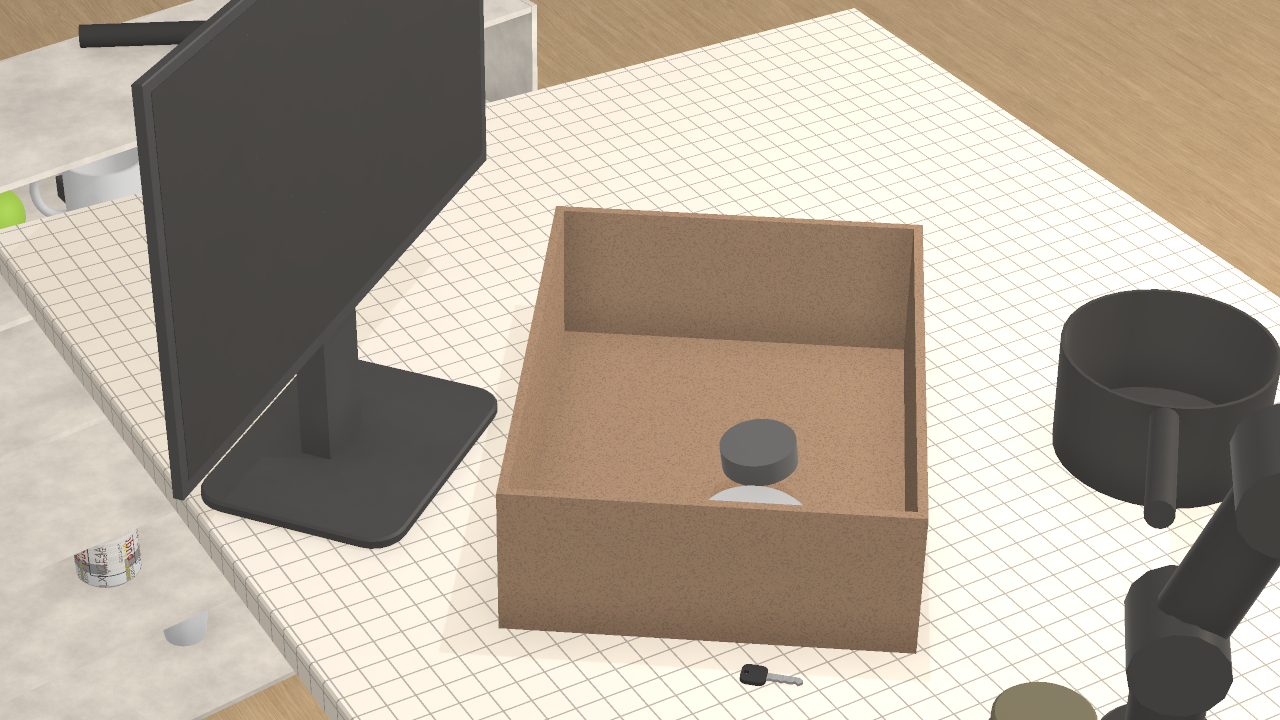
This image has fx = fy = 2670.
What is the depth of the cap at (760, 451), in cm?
200.2
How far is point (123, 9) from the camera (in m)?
4.63
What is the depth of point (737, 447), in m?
2.02
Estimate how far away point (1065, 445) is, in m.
2.09
